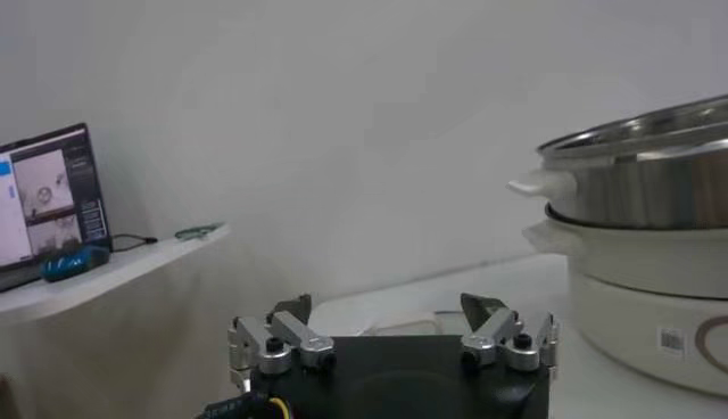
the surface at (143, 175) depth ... 80.1 cm
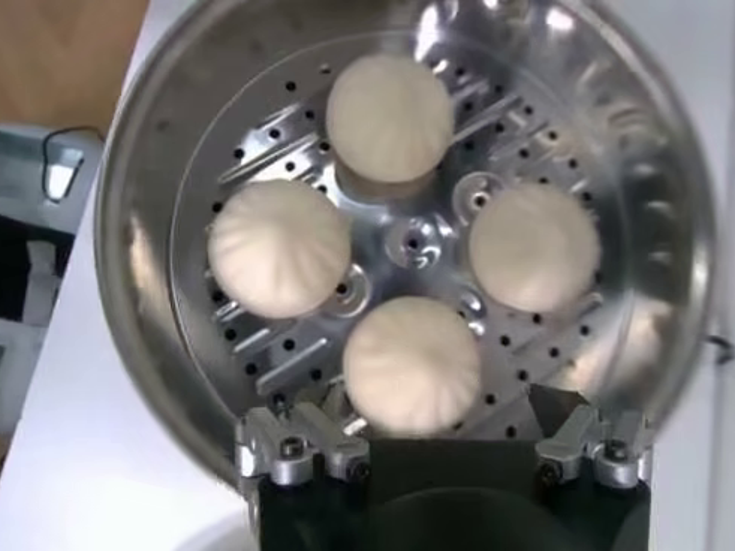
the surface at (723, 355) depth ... 43.5 cm
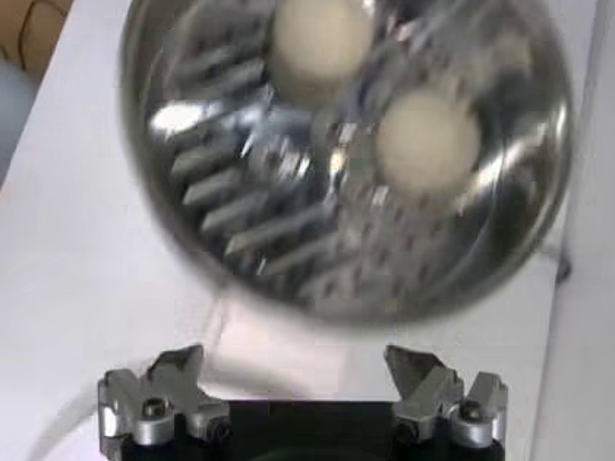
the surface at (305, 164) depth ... 36.8 cm
